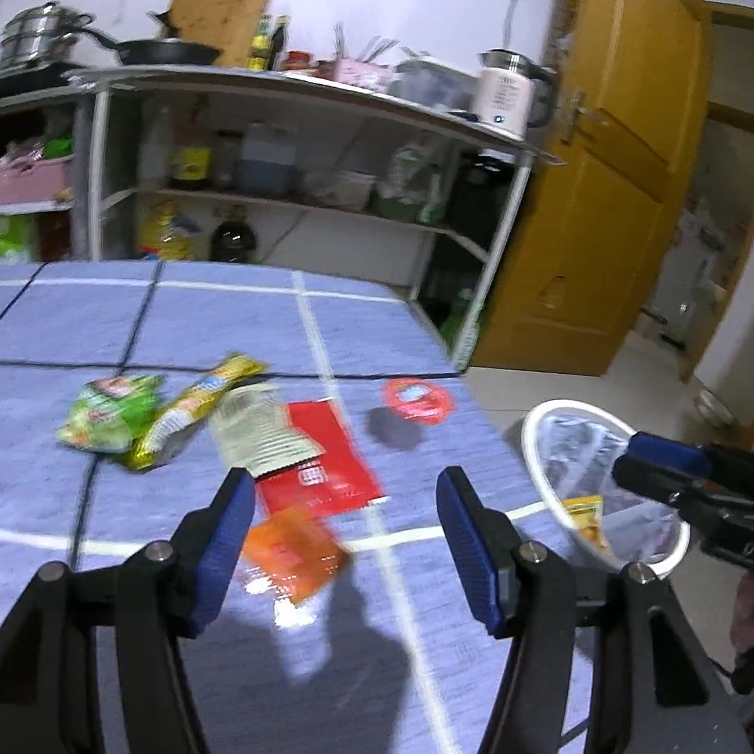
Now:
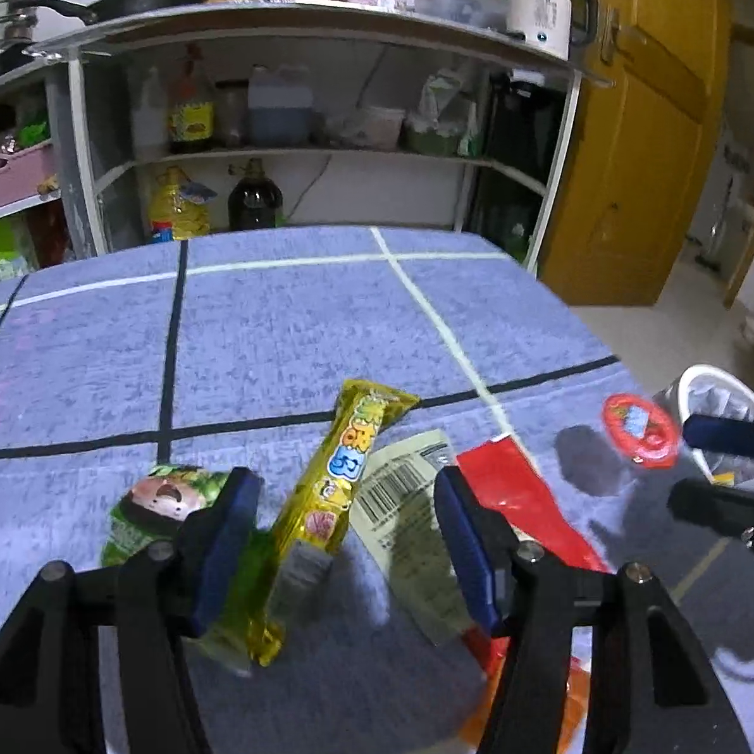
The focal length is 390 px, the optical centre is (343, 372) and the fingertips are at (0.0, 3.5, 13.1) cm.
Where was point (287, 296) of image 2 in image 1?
[217, 308]
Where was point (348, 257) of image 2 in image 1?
[269, 289]
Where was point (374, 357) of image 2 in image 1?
[260, 348]
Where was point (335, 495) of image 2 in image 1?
[201, 394]
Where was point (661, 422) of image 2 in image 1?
[439, 396]
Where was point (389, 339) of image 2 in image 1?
[275, 340]
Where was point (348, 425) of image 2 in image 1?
[219, 367]
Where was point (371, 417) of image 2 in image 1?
[236, 366]
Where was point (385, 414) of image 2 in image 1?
[247, 367]
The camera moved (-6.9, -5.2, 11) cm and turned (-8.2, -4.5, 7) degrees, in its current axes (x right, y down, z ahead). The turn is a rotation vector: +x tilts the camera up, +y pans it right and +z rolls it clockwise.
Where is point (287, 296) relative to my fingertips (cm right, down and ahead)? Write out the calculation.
Same point in image 1: (217, 308)
Lens distortion: too large to triangulate
Depth: about 25.9 cm
Right of the camera: about -3.8 cm
Down from the camera: about -5.2 cm
From the fingertips = (right, down, depth) - fingertips = (-3.8, -5.2, 25.9) - (0.0, 3.5, 13.1) = (-3.8, -8.7, 12.8) cm
Would closing now pinch that exact spot? no
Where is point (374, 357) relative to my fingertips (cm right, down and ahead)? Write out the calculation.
Same point in image 1: (260, 348)
Lens distortion: small
With the camera's turn undone = (260, 348) rotated by (8.2, 4.5, -7) degrees = (285, 301)
Shift in x = 285 - 374 = -89 px
Pixels from centre = 285 - 343 = -58 px
Depth = (focal length * move right - pixels from centre * move ahead) / shift = (390 * (-6.9) - (-58) * 11) / (-89) = (-2691 - (-638)) / (-89) = -2053 / (-89) = 23.1 cm
Right of the camera = (x - centre x) * depth / focal length = (374 - 343) * 23.1 / 390 = 1.8 cm
Down from the camera = (y - centre y) * depth / focal length = (357 - 372) * 23.1 / 390 = -0.9 cm
From the fingertips = (right, down, depth) - fingertips = (1.8, -0.9, 23.1) - (0.0, 3.5, 13.1) = (1.8, -4.4, 10.0) cm
Would closing now pinch that exact spot? no
